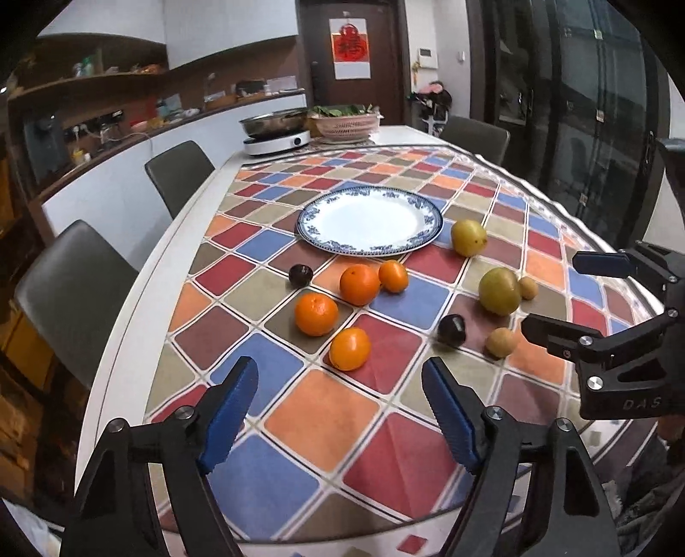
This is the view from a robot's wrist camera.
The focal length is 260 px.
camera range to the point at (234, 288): 12.0 in
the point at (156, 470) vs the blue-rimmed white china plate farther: the blue-rimmed white china plate
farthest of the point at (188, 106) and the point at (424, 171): the point at (188, 106)
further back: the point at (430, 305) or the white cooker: the white cooker
